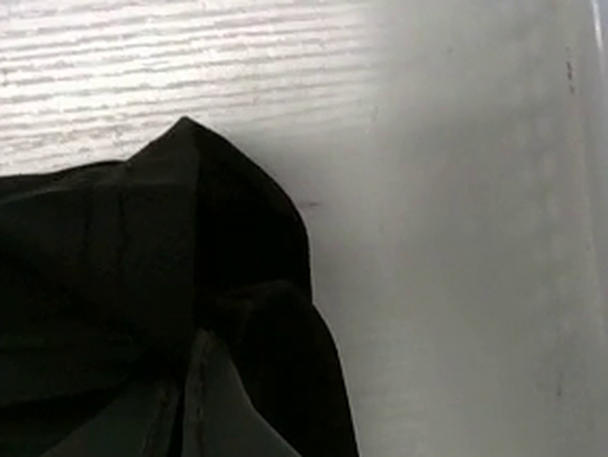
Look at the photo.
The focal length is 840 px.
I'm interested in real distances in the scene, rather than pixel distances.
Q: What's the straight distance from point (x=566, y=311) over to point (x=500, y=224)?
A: Around 30 mm.
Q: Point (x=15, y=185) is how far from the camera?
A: Around 209 mm.
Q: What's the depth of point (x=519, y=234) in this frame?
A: Around 223 mm.
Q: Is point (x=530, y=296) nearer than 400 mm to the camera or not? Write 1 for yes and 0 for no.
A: 1
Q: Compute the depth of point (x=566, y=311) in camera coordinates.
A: Around 226 mm.
